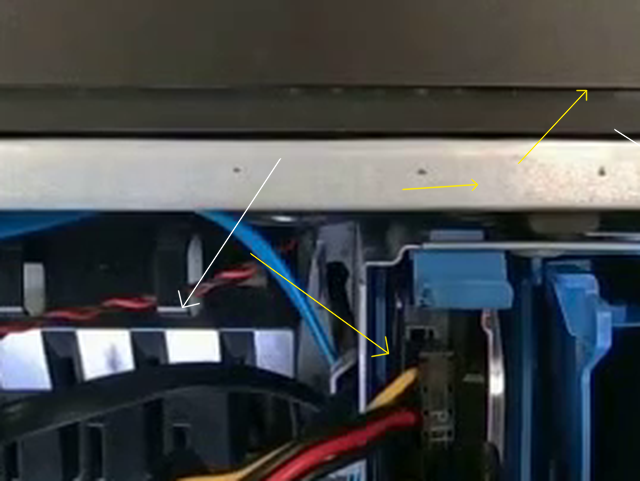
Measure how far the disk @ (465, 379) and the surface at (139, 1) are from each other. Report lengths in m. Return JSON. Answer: {"result_m": 0.086}
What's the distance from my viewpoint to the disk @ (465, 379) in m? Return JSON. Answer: {"result_m": 0.169}
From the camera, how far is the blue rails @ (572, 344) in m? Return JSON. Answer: {"result_m": 0.190}
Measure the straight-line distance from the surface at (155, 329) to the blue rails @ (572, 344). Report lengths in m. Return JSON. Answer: {"result_m": 0.092}
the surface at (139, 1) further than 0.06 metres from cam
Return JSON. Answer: {"result": true}
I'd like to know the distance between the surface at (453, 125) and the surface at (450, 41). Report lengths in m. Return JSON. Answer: {"result_m": 0.013}
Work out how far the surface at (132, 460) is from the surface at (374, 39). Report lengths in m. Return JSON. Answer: {"result_m": 0.137}
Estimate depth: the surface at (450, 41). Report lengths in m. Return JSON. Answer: {"result_m": 0.140}
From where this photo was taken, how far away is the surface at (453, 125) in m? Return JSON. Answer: {"result_m": 0.143}
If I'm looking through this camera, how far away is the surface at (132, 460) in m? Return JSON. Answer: {"result_m": 0.233}
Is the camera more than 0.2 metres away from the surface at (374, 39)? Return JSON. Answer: {"result": false}
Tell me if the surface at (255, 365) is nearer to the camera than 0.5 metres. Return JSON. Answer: {"result": true}
